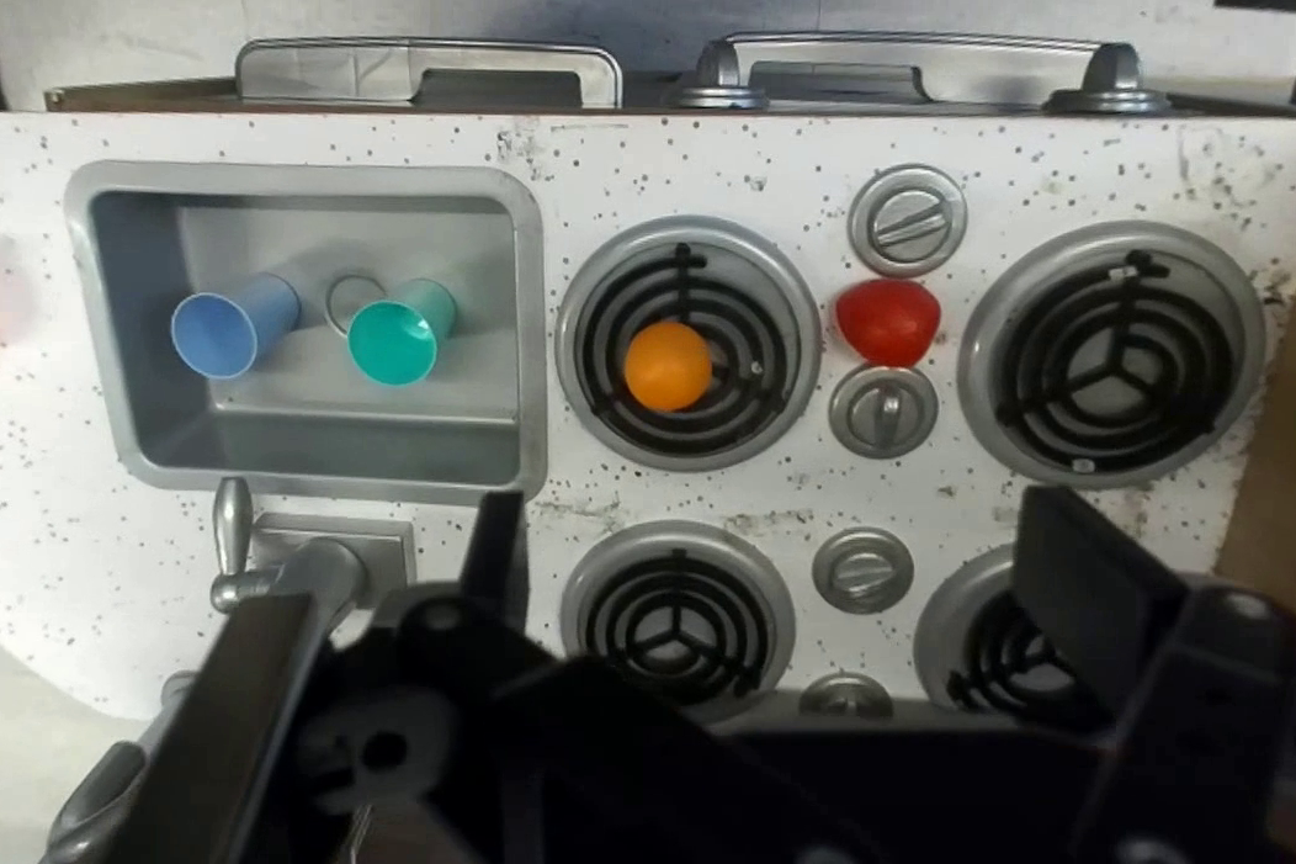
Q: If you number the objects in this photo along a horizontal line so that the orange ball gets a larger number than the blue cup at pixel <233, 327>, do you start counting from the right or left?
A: Left
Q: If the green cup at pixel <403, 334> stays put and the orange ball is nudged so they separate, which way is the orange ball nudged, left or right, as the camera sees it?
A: Right
